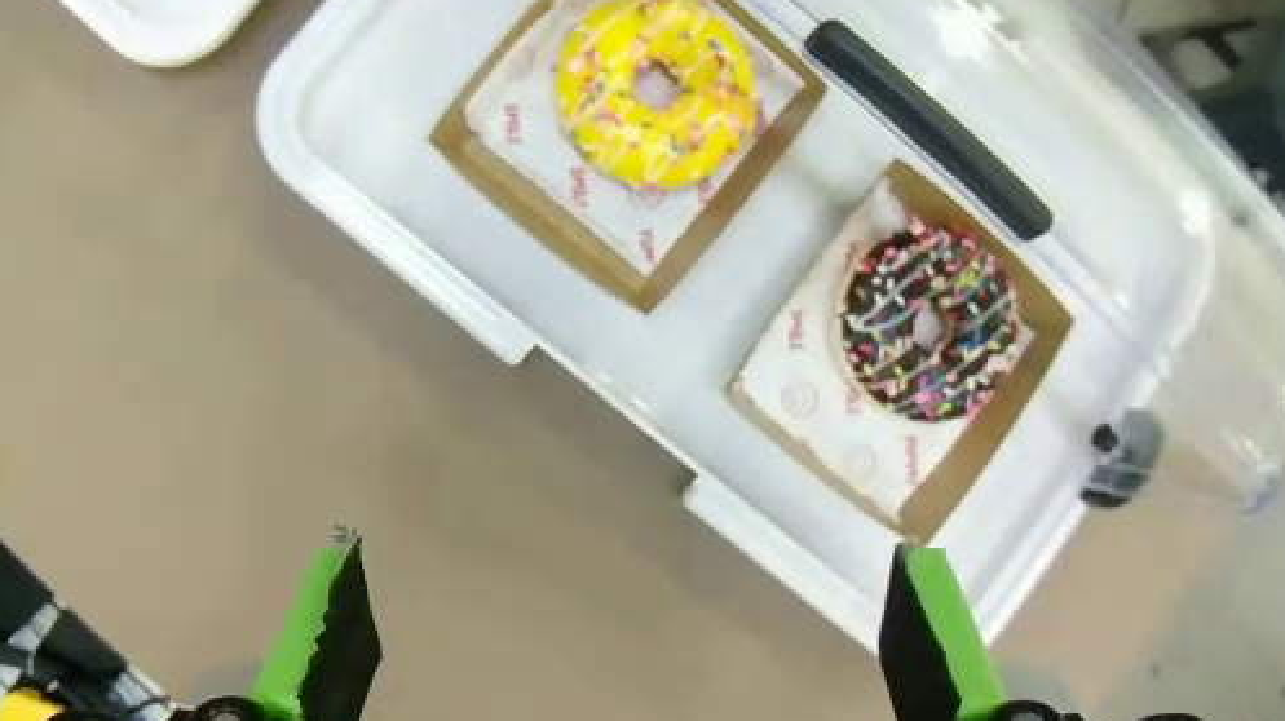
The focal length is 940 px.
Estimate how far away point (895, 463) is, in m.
0.44
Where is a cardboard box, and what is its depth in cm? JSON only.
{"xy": [588, 251], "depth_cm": 43.8}
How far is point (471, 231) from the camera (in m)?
0.44
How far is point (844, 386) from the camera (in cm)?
43.5
